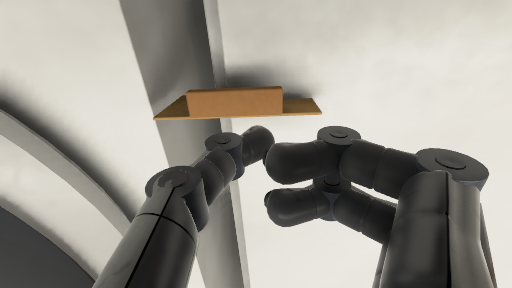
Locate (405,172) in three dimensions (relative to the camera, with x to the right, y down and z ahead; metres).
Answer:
(0.046, 0.009, 0.071)

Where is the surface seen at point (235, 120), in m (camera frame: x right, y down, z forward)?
(-0.023, -0.026, 0.257)

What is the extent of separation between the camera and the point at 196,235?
0.240 feet

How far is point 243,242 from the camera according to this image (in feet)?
1.403

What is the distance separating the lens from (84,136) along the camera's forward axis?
258mm

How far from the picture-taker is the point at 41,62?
218mm

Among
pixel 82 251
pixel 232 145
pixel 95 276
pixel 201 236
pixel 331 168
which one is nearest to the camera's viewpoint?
pixel 331 168

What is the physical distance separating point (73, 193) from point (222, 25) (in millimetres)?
234

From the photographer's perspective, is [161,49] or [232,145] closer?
[232,145]

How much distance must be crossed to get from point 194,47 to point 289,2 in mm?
254

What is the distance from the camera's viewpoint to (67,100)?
0.237 m

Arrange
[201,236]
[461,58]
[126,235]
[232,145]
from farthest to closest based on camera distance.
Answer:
1. [201,236]
2. [461,58]
3. [232,145]
4. [126,235]

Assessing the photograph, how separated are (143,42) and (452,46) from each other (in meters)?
0.299

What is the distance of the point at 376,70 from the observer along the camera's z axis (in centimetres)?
22.8

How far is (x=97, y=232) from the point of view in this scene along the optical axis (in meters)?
0.269

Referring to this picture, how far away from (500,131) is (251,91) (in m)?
0.291

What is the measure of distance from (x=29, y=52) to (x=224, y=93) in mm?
189

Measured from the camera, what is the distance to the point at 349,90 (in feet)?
0.783

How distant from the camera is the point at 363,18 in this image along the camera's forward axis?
0.205 m

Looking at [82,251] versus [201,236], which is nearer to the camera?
[82,251]

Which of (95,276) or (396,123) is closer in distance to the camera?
(396,123)

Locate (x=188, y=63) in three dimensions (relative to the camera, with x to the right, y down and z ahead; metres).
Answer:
(-0.109, -0.130, 0.370)

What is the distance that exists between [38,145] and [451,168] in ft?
1.063
